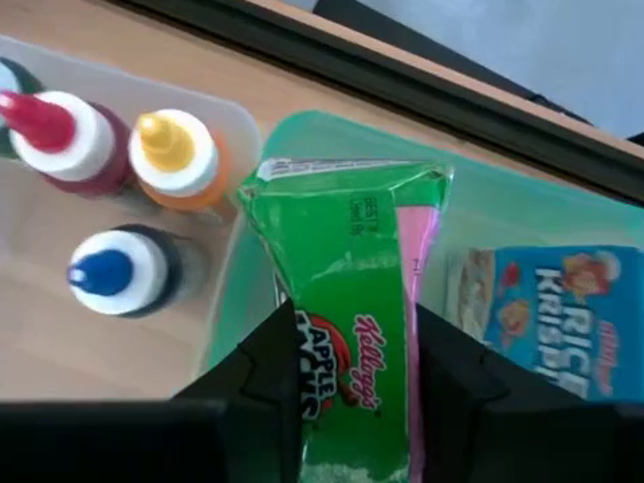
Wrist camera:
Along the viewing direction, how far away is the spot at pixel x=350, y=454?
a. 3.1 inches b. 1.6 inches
a.
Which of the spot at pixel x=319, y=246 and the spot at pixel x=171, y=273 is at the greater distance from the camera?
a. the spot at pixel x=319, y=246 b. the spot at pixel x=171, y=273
b.
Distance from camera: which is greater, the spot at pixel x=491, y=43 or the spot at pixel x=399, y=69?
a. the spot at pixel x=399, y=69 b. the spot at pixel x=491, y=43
b.
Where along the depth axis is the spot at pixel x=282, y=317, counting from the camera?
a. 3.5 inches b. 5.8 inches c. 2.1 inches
a.
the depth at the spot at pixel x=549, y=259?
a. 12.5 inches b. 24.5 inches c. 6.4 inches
c.
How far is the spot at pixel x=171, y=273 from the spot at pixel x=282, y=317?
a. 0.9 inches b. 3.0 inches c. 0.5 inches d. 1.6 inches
b.
